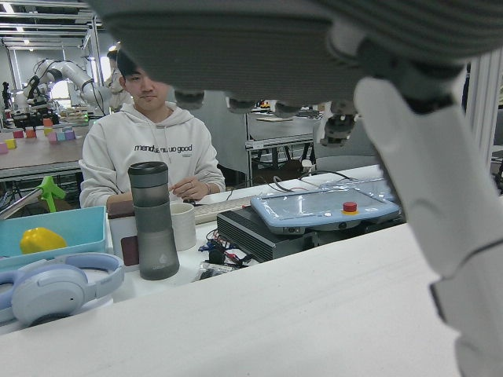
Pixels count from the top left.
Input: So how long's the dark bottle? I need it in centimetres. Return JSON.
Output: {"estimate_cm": 23.6}
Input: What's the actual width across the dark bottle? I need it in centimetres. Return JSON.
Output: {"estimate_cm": 6.6}
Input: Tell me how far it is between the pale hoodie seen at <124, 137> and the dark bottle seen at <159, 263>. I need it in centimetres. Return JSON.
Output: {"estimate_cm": 77.8}
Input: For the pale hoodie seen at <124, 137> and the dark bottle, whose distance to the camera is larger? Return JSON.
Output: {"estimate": "pale hoodie"}
